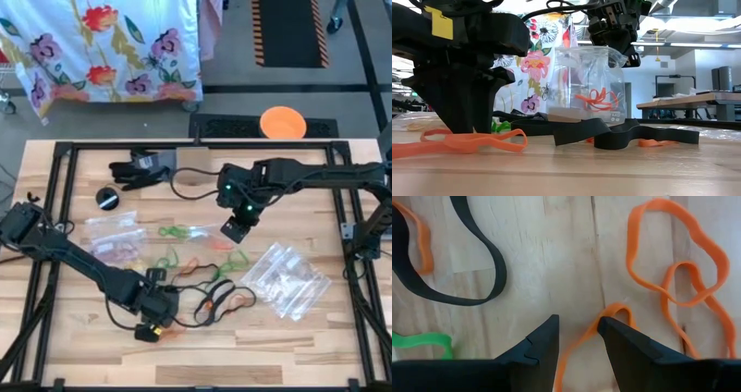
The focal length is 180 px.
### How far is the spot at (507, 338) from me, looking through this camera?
Around 0.106 m

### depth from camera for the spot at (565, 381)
Around 0.109 m

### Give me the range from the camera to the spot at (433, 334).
Around 0.104 m

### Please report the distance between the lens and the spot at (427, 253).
Around 0.101 m

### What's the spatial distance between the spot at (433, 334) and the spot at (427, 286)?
Around 0.029 m

